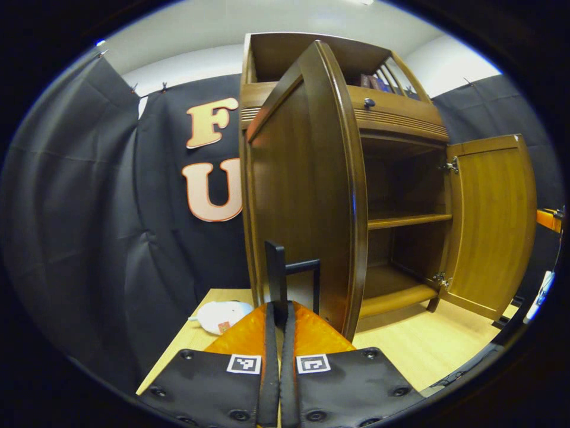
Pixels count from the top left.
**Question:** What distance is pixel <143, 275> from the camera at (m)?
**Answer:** 0.649

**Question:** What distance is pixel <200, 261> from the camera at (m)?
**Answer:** 0.877

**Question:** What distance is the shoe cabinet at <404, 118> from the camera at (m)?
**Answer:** 0.334

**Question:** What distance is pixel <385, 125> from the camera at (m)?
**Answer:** 0.331

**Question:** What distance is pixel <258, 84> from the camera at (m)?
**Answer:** 0.328

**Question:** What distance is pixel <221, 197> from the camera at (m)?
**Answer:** 0.826

